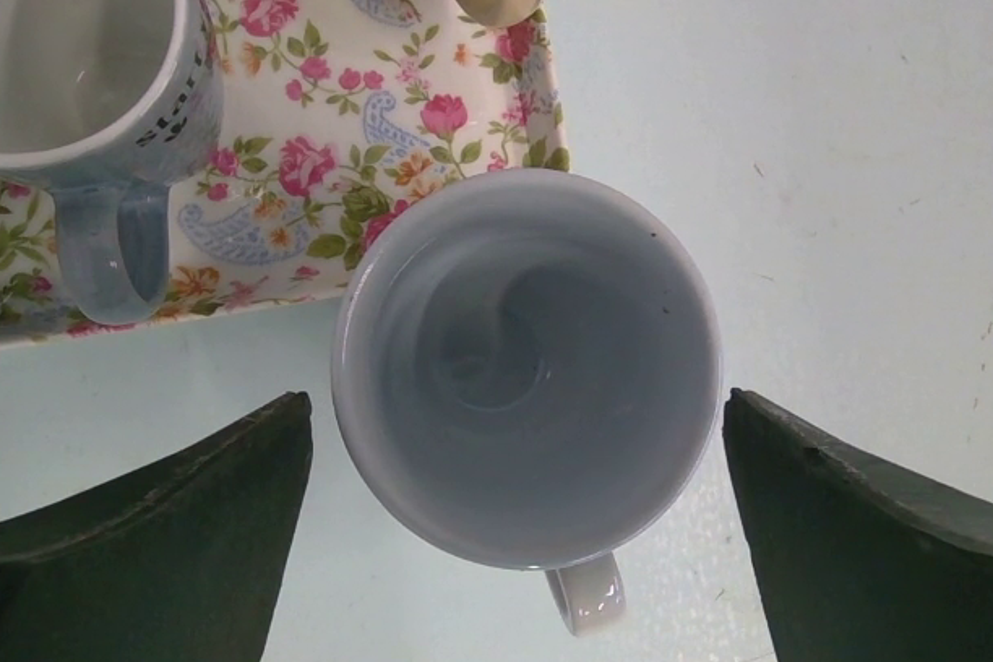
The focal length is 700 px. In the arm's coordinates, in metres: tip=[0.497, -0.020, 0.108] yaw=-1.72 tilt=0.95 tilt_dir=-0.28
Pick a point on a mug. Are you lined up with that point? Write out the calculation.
Mug: at (565, 458)
Where the gripper would land if it went straight down: (482, 399)
Offset right in the image ~ 0.016 m
Offset up in the image ~ -0.014 m
Image right, in the arm's axes = (cos(yaw), sin(yaw)) = (cos(-1.72), sin(-1.72)) = (-0.149, -0.989)
Image up, in the arm's axes = (-sin(yaw), cos(yaw)) = (0.989, -0.149)
Move = offset right * image right + offset up * image up = 0.016 * (-0.149, -0.989) + (-0.014) * (0.989, -0.149) = (-0.016, -0.014) m
Goal = tip + move = (0.497, -0.020) + (-0.016, -0.014) = (0.481, -0.034) m
Length of the move = sqrt((-0.016)**2 + (-0.014)**2) = 0.021 m
Lined up (within 0.02 m)? 0.021 >= 0.02, so no
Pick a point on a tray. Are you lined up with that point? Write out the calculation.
Tray: at (390, 101)
Where the gripper would land if it went straight down: (482, 399)
Offset right in the image ~ -0.029 m
Offset up in the image ~ 0.100 m
Image right, in the arm's axes = (cos(yaw), sin(yaw)) = (cos(-1.72), sin(-1.72)) = (-0.149, -0.989)
Image up, in the arm's axes = (-sin(yaw), cos(yaw)) = (0.989, -0.149)
Move = offset right * image right + offset up * image up = -0.029 * (-0.149, -0.989) + 0.100 * (0.989, -0.149) = (0.103, 0.014) m
Goal = tip + move = (0.497, -0.020) + (0.103, 0.014) = (0.600, -0.006) m
Length of the move = sqrt(0.103**2 + 0.014**2) = 0.104 m
Lined up (within 0.02 m)? 0.104 >= 0.02, so no
